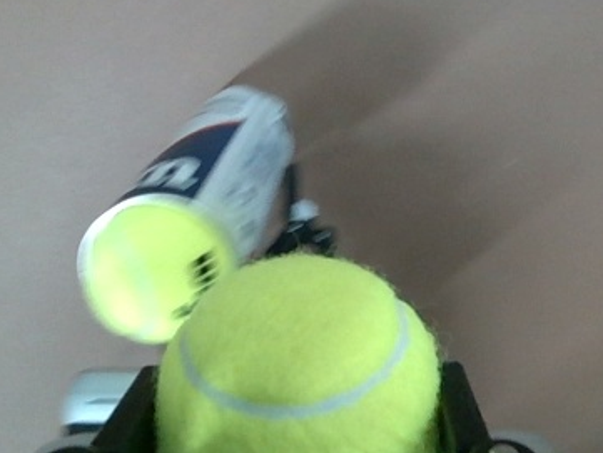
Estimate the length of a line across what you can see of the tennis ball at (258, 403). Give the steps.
Actual span ~ 5.9 cm
Opposite edges: (157, 403), (436, 403)
Span in pixels = 436 - 157 = 279 px
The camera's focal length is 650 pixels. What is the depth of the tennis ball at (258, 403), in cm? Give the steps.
Depth = focal length * actual span / span in pixels = 650 * 5.9 / 279 = 13.7 cm
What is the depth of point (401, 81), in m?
0.472
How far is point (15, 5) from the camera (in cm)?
46.1
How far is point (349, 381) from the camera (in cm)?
12.7
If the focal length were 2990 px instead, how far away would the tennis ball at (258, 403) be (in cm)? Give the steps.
Depth = focal length * actual span / span in pixels = 2990 * 5.9 / 279 = 63.2 cm
